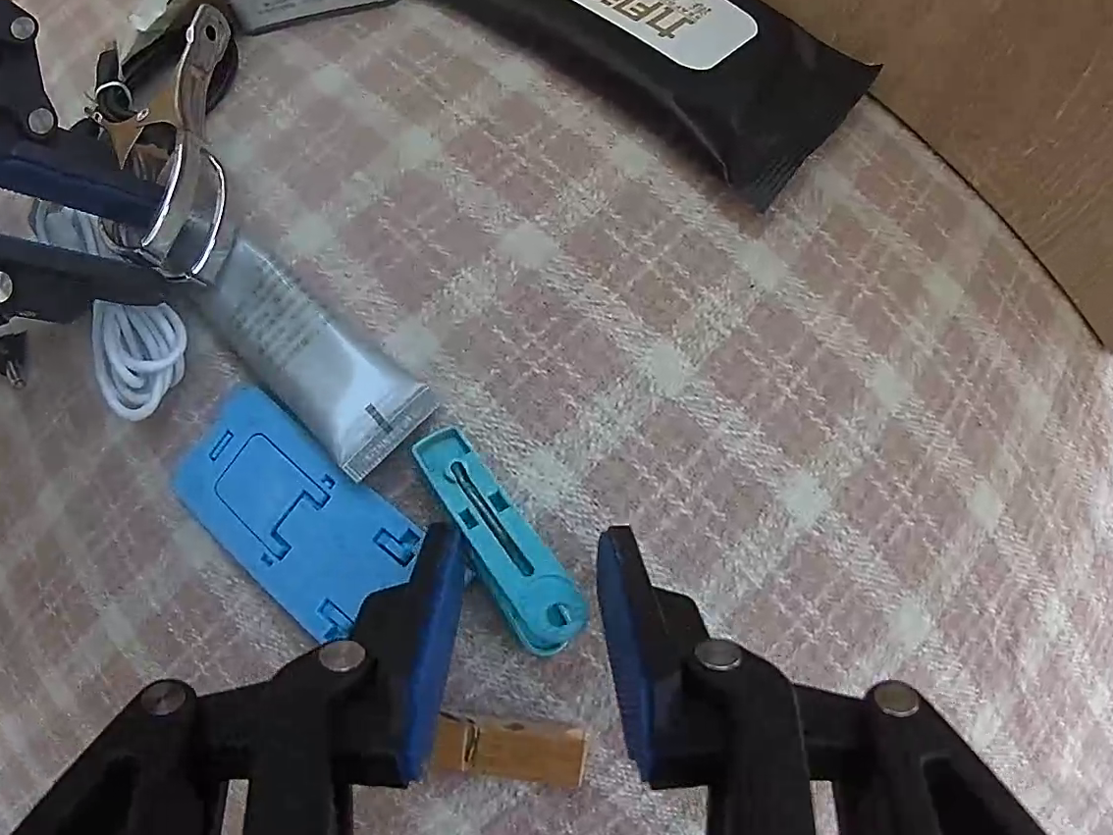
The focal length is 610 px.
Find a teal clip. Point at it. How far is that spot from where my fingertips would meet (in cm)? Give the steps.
Where the fingertips would meet: pixel (532, 552), depth ≈ 12.9 cm
Teal clip: pixel (503, 546), depth ≈ 12.3 cm
Ahead = object depth − fingertip depth = 12.3 − 12.9 = -0.6 cm
Right of the fingertips ≈ -0.6 cm
Down from the fingertips ≈ -0.3 cm
Straight-line distance = √(ahead² + right² + down²) = √((-0.6)² + (-0.6)² + (-0.3)²) = 0.9 cm
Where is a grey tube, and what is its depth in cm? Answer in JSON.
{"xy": [307, 344], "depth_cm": 13.7}
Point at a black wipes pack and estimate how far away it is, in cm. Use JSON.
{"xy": [646, 16], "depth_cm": 15.7}
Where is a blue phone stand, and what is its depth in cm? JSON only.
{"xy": [292, 506], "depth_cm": 13.1}
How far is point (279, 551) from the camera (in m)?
0.128
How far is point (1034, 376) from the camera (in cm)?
13.2
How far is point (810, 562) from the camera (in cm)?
12.4
